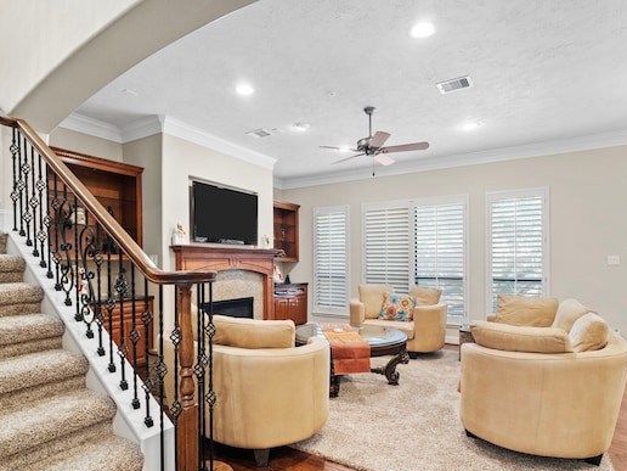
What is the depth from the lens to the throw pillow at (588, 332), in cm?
245.1
